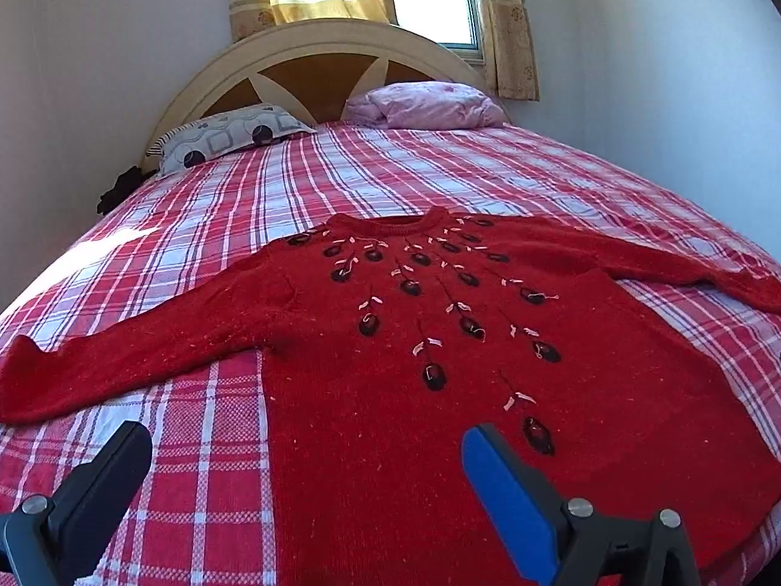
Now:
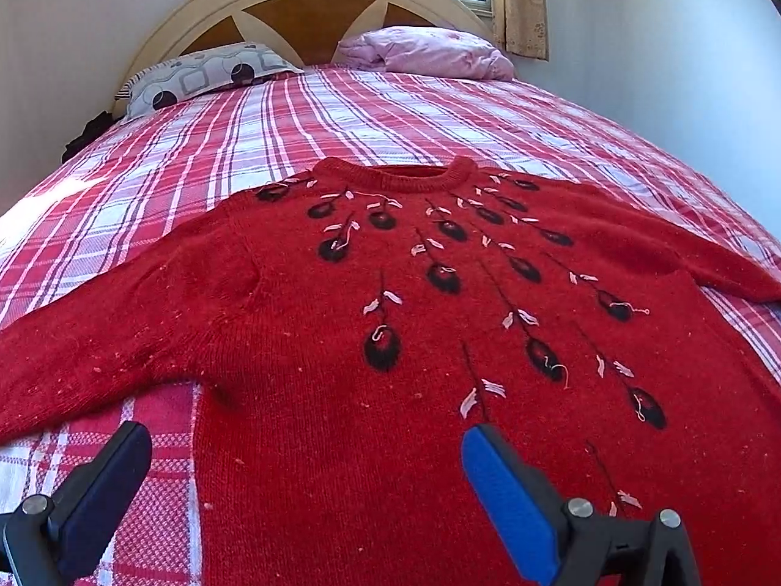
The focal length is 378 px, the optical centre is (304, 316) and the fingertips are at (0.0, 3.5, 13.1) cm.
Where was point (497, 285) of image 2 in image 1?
[446, 289]
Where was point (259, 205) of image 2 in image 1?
[290, 248]
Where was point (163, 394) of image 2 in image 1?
[238, 356]
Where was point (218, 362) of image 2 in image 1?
[273, 335]
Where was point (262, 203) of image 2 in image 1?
[292, 247]
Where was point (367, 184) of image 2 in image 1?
[365, 231]
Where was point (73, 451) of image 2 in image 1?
[177, 392]
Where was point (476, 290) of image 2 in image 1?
[431, 293]
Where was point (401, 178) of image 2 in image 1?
[389, 226]
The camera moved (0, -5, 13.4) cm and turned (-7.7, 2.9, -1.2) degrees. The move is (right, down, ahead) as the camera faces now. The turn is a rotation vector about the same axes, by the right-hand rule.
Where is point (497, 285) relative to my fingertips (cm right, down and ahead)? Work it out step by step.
In image 1: (446, 289)
Lens distortion: too large to triangulate
Estimated depth ~ 21.1 cm
Right of the camera ~ 11.9 cm
Down from the camera ~ -1.9 cm
From the fingertips = (right, down, depth) - fingertips = (11.9, -1.9, 21.1) - (0.0, 3.5, 13.1) = (11.9, -5.4, 8.0) cm
Would the fingertips close on that exact spot? no
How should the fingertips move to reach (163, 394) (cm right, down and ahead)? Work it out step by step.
In image 1: (238, 356)
Lens distortion: small
Without the rotation = (238, 356) rotated by (7.7, -2.9, 1.2) degrees = (218, 304)
Parallax in y = 304 - 394 = -90 px
Pixels from centre = 304 - 316 = -12 px
Depth = (focal length * move down - pixels from centre * move ahead) / parallax = (378 * (-5) - (-12) * 13.4) / (-90) = (-1890 - (-160.8)) / (-90) = -1729.2 / (-90) = 19.2 cm
Right of the camera ~ -7.7 cm
Down from the camera ~ 4.2 cm
From the fingertips = (right, down, depth) - fingertips = (-7.7, 4.2, 19.2) - (0.0, 3.5, 13.1) = (-7.7, 0.7, 6.1) cm
Would the fingertips close on that exact spot? no
